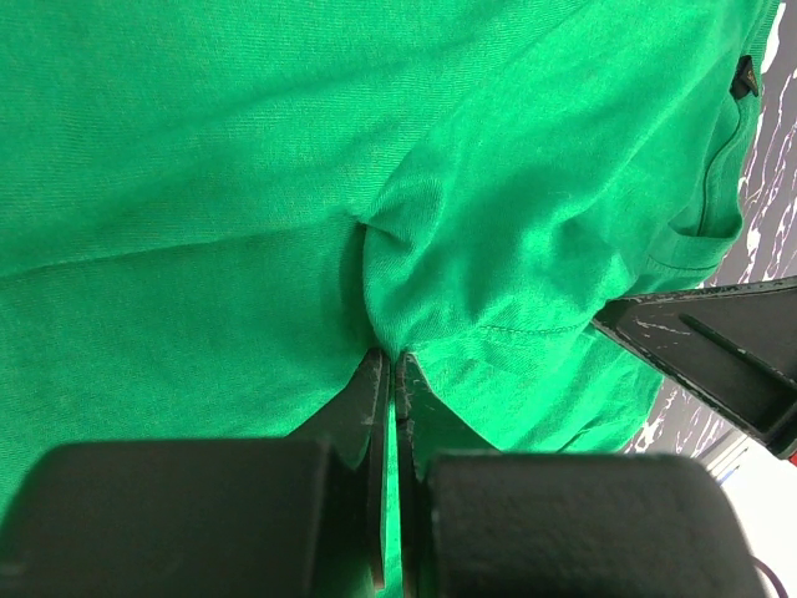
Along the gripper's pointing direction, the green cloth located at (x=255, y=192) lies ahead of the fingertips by 0.6 cm.
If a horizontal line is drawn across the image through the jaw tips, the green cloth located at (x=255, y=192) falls above it.
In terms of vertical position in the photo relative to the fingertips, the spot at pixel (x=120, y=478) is further down.
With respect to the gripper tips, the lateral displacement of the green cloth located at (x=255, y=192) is 3.0 cm left.
